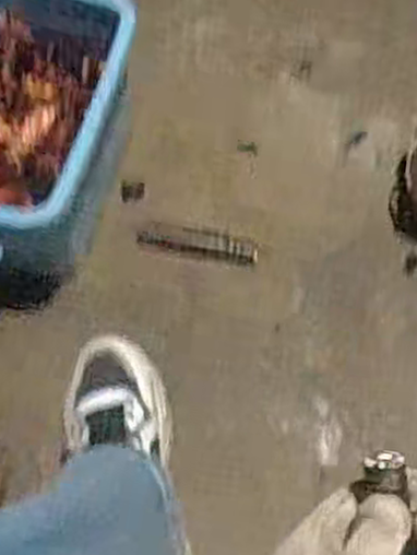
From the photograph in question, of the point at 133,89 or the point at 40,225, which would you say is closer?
the point at 40,225

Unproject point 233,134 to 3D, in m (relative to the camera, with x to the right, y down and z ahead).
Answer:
(0.028, -0.157, 0.988)

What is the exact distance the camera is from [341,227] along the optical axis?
3.000 ft

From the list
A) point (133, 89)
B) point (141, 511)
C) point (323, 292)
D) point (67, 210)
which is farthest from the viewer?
point (133, 89)

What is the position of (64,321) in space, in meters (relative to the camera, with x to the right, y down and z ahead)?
(-0.143, 0.046, 0.890)

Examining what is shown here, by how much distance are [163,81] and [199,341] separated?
314mm

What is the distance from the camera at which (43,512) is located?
1.831 ft

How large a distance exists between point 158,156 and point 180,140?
32 mm

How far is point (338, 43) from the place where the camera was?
40.20 inches

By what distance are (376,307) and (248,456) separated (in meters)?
0.20

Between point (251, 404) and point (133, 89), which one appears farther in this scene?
point (133, 89)

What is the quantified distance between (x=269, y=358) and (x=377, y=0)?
17.51 inches

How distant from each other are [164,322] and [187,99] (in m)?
0.27

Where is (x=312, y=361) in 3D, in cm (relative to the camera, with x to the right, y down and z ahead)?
(10.4, 8.3, 85.8)

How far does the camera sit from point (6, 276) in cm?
83.2

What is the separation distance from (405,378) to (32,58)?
1.616 feet

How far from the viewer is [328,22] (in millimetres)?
1032

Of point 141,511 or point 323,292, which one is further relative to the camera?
point 323,292

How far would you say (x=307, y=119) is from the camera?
984 millimetres

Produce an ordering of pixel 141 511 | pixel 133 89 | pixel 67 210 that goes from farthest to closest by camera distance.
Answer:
1. pixel 133 89
2. pixel 67 210
3. pixel 141 511

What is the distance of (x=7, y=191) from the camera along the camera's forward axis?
855mm

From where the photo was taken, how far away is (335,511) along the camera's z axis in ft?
1.36

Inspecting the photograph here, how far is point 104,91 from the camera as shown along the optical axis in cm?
82.2
